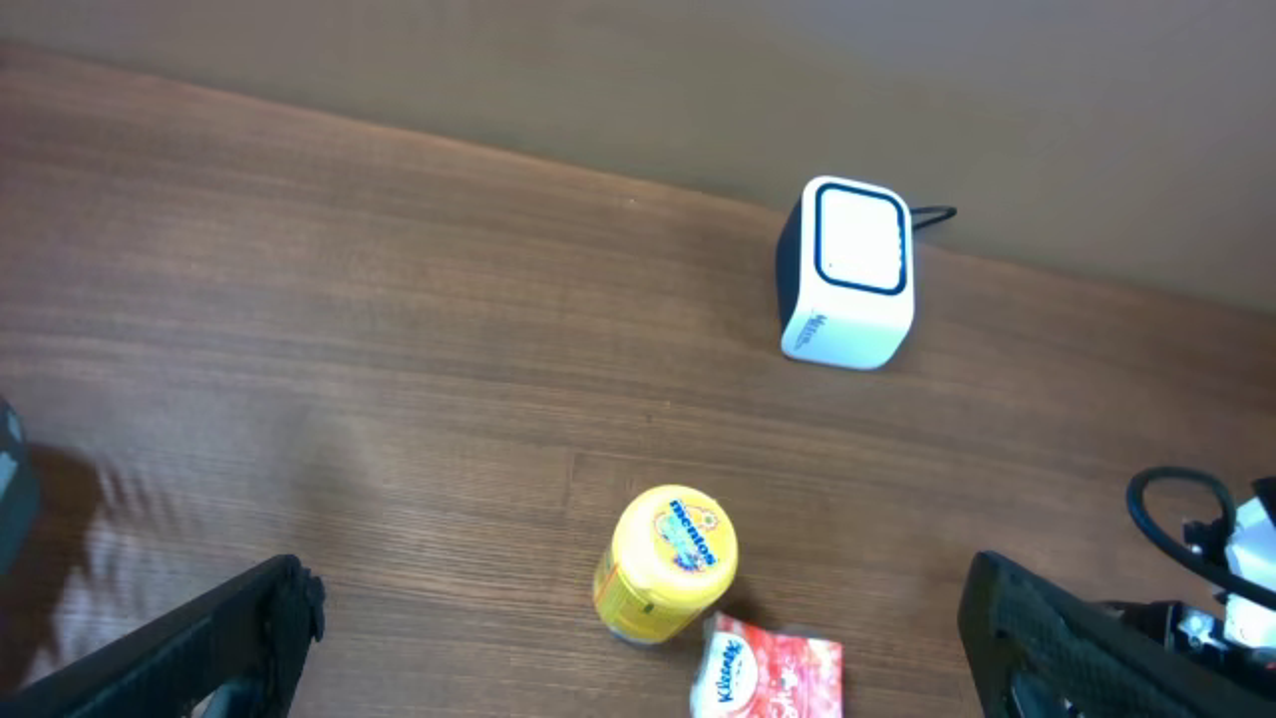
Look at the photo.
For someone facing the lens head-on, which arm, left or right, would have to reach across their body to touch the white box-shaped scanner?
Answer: right
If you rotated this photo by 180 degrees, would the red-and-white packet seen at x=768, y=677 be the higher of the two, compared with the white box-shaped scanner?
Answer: yes
